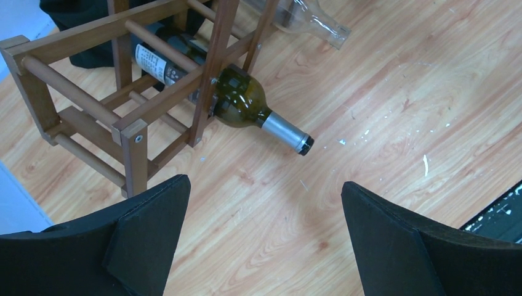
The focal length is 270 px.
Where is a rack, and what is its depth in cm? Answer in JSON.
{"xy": [29, 55], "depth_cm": 20.6}
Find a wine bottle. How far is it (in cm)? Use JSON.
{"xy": [240, 109], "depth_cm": 34.0}
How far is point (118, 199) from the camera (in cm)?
46.3
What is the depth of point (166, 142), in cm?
45.2
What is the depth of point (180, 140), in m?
0.338
